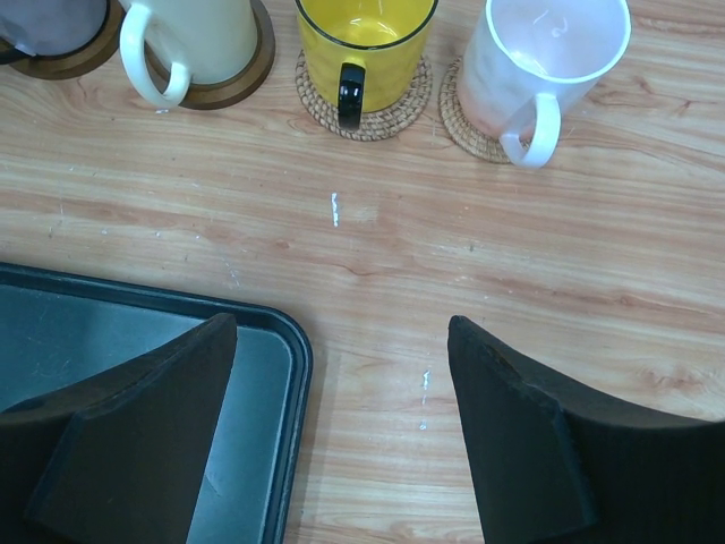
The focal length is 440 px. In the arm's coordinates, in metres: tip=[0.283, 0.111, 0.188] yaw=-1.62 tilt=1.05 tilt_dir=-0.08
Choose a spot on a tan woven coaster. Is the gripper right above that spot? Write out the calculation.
Tan woven coaster: pixel (482, 146)
Going straight down, the gripper lands at: (339, 340)
Gap right in the image ≈ 0.110 m
Gap up in the image ≈ 0.148 m
Image right, in the arm's axes = (cos(yaw), sin(yaw)) = (cos(-1.62), sin(-1.62)) = (-0.049, -0.999)
Image up, in the arm's axes = (-sin(yaw), cos(yaw)) = (0.999, -0.049)
Move = gap right · image right + gap up · image up = 0.110 · (-0.049, -0.999) + 0.148 · (0.999, -0.049) = (0.142, -0.117) m
Goal = tip + move = (0.283, 0.111) + (0.142, -0.117) = (0.425, -0.006) m
Length of the move = √(0.142² + (-0.117)²) = 0.184 m
Lined up (within 0.02 m)? 0.184 ≥ 0.02, so no
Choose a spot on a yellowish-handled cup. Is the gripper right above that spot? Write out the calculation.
Yellowish-handled cup: pixel (356, 65)
Going straight down, the gripper lands at: (339, 340)
Gap right in the image ≈ 0.009 m
Gap up in the image ≈ 0.160 m
Image right, in the arm's axes = (cos(yaw), sin(yaw)) = (cos(-1.62), sin(-1.62)) = (-0.049, -0.999)
Image up, in the arm's axes = (-sin(yaw), cos(yaw)) = (0.999, -0.049)
Move = gap right · image right + gap up · image up = 0.009 · (-0.049, -0.999) + 0.160 · (0.999, -0.049) = (0.159, -0.017) m
Goal = tip + move = (0.283, 0.111) + (0.159, -0.017) = (0.442, 0.094) m
Length of the move = √(0.159² + (-0.017)²) = 0.160 m
Lined up (within 0.02 m)? 0.160 ≥ 0.02, so no
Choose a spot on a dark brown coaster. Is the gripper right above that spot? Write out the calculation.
Dark brown coaster: pixel (220, 95)
Going straight down, the gripper lands at: (339, 340)
Gap right in the image ≈ -0.091 m
Gap up in the image ≈ 0.183 m
Image right, in the arm's axes = (cos(yaw), sin(yaw)) = (cos(-1.62), sin(-1.62)) = (-0.049, -0.999)
Image up, in the arm's axes = (-sin(yaw), cos(yaw)) = (0.999, -0.049)
Move = gap right · image right + gap up · image up = -0.091 · (-0.049, -0.999) + 0.183 · (0.999, -0.049) = (0.187, 0.082) m
Goal = tip + move = (0.283, 0.111) + (0.187, 0.082) = (0.470, 0.193) m
Length of the move = √(0.187² + 0.082²) = 0.204 m
Lined up (within 0.02 m)? 0.204 ≥ 0.02, so no
